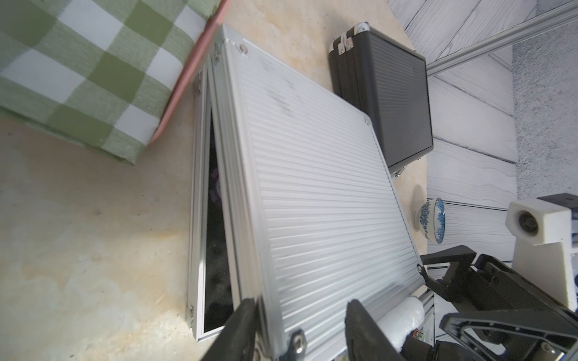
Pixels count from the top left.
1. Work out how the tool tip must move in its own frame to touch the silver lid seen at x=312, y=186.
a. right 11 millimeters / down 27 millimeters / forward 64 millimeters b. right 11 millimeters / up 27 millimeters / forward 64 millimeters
b.
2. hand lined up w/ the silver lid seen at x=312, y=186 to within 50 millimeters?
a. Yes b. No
a.
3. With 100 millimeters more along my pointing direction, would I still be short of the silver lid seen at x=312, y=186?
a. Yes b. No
b.
